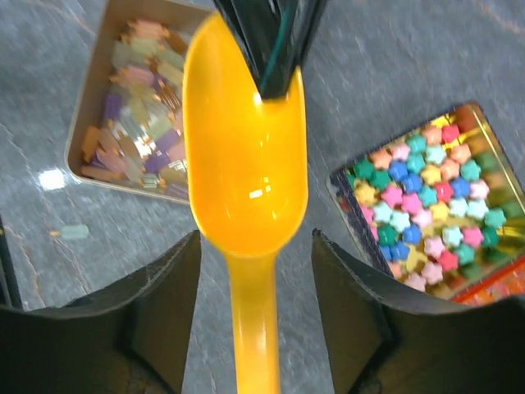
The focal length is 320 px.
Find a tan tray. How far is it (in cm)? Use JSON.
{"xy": [181, 16], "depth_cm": 32.4}
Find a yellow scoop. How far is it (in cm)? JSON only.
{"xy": [244, 141], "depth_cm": 17.7}
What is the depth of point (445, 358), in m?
0.051
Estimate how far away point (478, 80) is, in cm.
39.0
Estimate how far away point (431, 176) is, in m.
0.361
